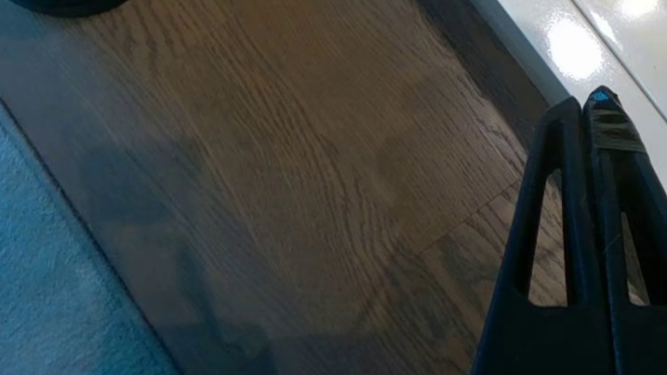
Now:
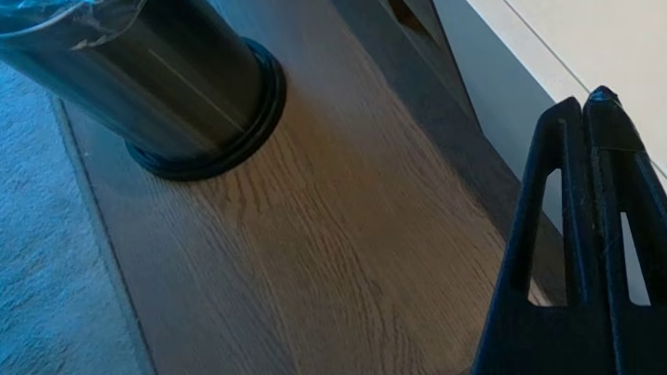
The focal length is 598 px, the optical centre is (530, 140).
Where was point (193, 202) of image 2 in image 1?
[90, 45]
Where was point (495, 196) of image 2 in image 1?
[464, 30]
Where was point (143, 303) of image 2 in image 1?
[61, 170]
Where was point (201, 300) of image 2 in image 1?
[128, 164]
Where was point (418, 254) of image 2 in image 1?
[375, 106]
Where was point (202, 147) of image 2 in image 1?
out of view
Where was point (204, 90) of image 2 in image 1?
out of view
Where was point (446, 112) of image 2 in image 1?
out of view
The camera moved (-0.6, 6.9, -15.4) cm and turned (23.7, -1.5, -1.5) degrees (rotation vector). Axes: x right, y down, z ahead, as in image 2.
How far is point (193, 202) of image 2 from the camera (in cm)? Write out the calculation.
Same point in image 1: (90, 45)
Lens distortion: small
Corrected for the turn = (90, 45) rotated by (-23.7, 1.5, 1.5) degrees = (106, 284)
Parallax in x = 106 - 193 = -87 px
Pixels from centre = 106 - 530 = -424 px
Depth = (focal length * move right - pixels from centre * move ahead) / parallax = (598 * (-0.6) - (-424) * (-15.4)) / (-87) = (-358.8 - 6529.6) / (-87) = -6888.4 / (-87) = 79.2 cm
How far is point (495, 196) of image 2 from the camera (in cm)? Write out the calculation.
Same point in image 1: (464, 30)
Lens distortion: small
Corrected for the turn = (464, 30) rotated by (-23.7, 1.5, 1.5) degrees = (479, 280)
Parallax in y = 280 - 196 = 84 px
Pixels from centre = 280 - 140 = 140 px
Depth = (focal length * move down - pixels from centre * move ahead) / parallax = (598 * 6.9 - 140 * (-15.4)) / 84 = (4126.2 - (-2156)) / 84 = 6282.2 / 84 = 74.8 cm
